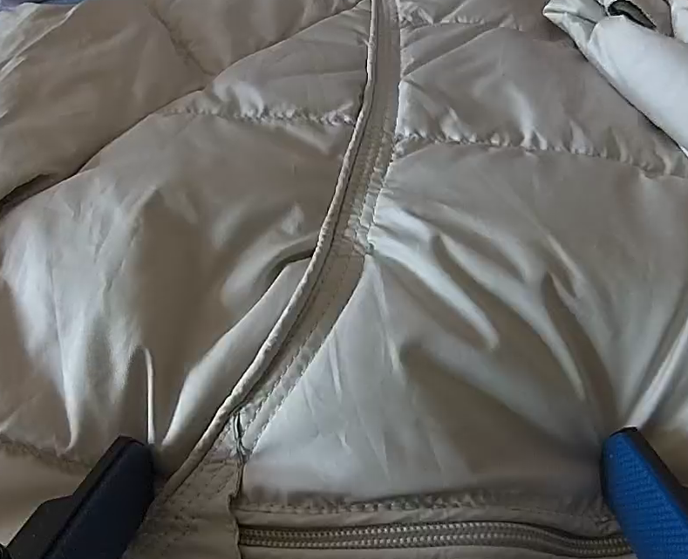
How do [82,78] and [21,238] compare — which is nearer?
[21,238]

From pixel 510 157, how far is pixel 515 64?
5.9 cm

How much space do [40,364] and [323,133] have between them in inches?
3.85

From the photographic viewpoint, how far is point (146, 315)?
0.110 meters

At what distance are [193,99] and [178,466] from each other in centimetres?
11.8

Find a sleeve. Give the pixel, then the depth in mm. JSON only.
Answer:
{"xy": [668, 70], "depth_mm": 136}

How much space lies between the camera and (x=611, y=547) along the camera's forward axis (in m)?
0.090

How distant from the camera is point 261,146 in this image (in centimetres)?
14.7

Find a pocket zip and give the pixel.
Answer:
[424,536]

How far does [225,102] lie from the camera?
164 mm

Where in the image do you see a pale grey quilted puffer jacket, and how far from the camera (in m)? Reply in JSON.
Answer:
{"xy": [467, 209], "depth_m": 0.117}

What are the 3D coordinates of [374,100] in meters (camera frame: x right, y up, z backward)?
(0.009, 0.056, -0.162)

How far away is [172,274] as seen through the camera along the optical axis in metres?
0.117

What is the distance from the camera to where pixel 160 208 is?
0.430ft

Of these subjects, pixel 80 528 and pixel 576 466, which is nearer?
pixel 80 528

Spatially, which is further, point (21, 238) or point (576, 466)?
point (21, 238)

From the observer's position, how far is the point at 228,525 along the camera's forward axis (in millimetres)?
93

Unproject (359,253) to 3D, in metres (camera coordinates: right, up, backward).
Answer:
(0.003, 0.006, -0.113)

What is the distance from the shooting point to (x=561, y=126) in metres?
0.148
